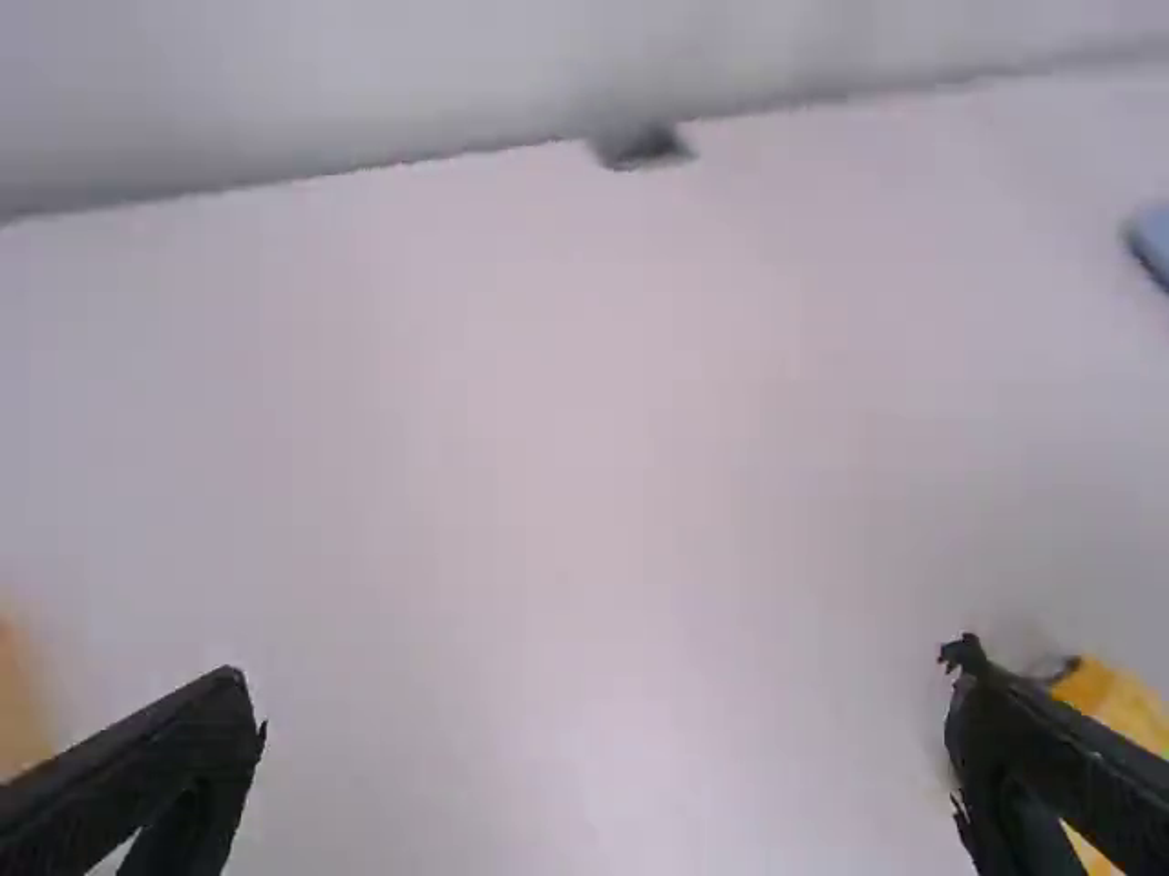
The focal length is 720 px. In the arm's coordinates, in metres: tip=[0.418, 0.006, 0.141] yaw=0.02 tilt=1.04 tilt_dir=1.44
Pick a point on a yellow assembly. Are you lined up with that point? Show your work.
Yellow assembly: at (1129, 705)
Where the gripper would land, going straight down: (482, 818)
Offset right in the picture ~ 0.254 m
Offset up in the picture ~ 0.041 m
Picture right, in the arm's axes = (cos(yaw), sin(yaw)) = (cos(0.02), sin(0.02)) = (1.000, 0.020)
Picture up, in the arm's axes = (-sin(yaw), cos(yaw)) = (-0.020, 1.000)
Move = offset right * picture right + offset up * picture up = 0.254 * (1.000, 0.020) + 0.041 * (-0.020, 1.000) = (0.253, 0.046) m
New position = tip + move = (0.418, 0.006) + (0.253, 0.046) = (0.671, 0.052) m
Length of the move = sqrt(0.253**2 + 0.046**2) = 0.257 m
Lined up (within 0.02 m)? 0.257 >= 0.02, so no
